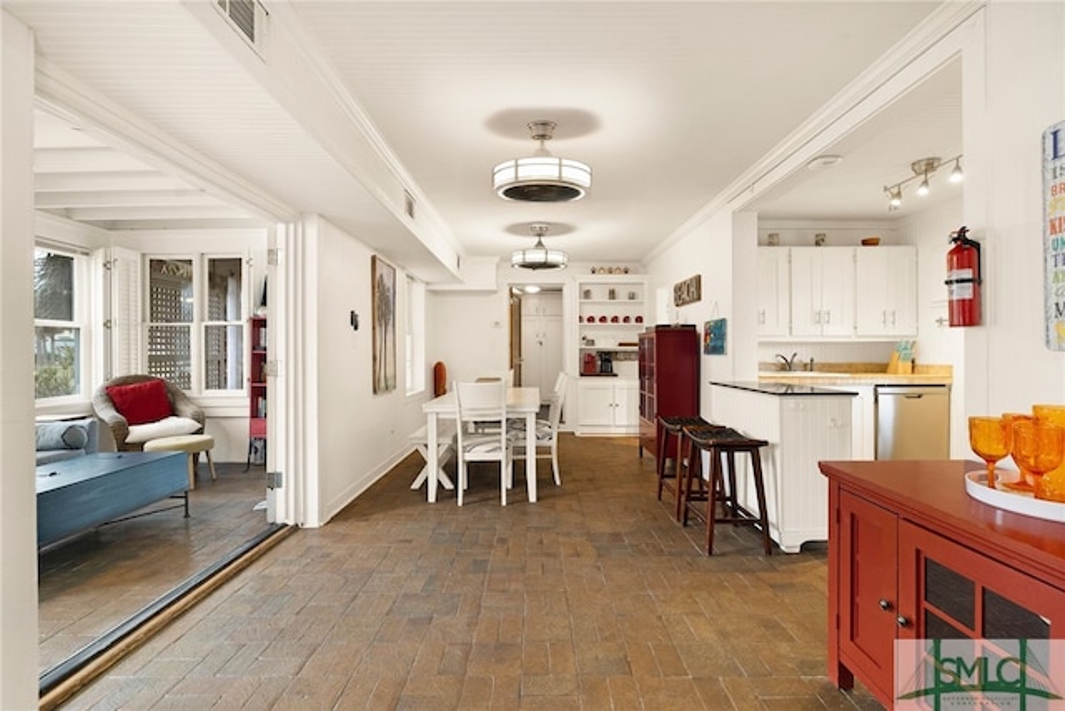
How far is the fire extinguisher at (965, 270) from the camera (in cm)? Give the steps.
Endpoints: (964, 226), (963, 328)
Physical size ≈ 39.0 cm
Size in the image = √((964 - 963)² + (328 - 226)²) = 102 px
Focal length ≈ 560 px
Distance = focal length · physical size / size in the image = 560 · 39.0 / 102 = 214.1 cm
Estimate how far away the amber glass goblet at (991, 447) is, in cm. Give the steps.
Endpoints: (988, 415), (992, 488)
Physical size ≈ 19.3 cm
Size in the image = √((992 - 988)² + (488 - 415)²) = 73 px
Distance = focal length · physical size / size in the image = 560 · 19.3 / 73 = 148.1 cm
